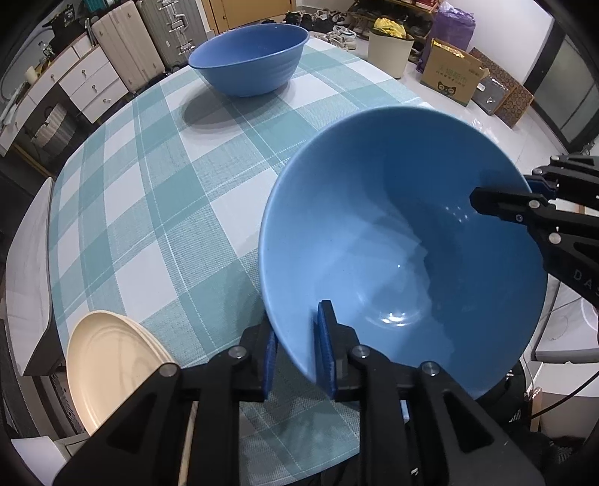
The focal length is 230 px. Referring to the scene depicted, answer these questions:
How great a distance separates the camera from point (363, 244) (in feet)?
0.540

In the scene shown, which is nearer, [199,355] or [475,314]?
[475,314]

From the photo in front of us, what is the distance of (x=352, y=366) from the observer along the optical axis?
0.237ft

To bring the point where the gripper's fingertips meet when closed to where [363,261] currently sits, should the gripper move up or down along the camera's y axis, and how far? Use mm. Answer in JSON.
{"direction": "up", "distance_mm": 25}

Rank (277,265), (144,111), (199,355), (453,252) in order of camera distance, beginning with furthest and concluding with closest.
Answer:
(144,111)
(199,355)
(453,252)
(277,265)

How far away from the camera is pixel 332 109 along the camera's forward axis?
26.2 centimetres

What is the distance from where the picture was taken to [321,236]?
146mm

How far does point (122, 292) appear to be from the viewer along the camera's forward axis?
203 mm

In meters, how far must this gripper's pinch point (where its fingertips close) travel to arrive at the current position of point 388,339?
0.076

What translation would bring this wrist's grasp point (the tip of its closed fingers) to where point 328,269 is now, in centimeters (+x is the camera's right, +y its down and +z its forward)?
(2.1, -2.1, 2.1)

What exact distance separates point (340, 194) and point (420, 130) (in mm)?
70

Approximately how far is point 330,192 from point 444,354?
140 mm

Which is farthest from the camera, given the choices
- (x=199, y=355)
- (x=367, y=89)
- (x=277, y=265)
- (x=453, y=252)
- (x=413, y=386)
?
(x=367, y=89)

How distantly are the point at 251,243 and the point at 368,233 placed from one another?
0.349 ft

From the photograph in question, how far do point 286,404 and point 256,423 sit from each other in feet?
0.119

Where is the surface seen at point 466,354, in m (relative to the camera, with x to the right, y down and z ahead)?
(0.114, 0.072, 0.111)

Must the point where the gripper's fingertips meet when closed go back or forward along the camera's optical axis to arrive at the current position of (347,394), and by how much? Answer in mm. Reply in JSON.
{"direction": "back", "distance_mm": 67}

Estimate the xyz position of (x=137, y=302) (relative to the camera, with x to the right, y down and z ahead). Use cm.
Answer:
(-17.2, 5.9, 19.9)

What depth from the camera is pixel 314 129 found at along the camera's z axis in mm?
251

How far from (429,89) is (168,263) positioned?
1.448 m

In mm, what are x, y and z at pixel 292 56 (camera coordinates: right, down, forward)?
(-6, -231, 204)

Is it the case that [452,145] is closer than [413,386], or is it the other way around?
[413,386]

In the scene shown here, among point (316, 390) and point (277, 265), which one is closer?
point (277, 265)

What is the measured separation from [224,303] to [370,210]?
14.7cm

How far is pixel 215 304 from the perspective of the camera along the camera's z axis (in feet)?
0.643

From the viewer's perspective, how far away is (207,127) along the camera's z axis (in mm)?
266

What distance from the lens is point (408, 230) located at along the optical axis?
16.5cm
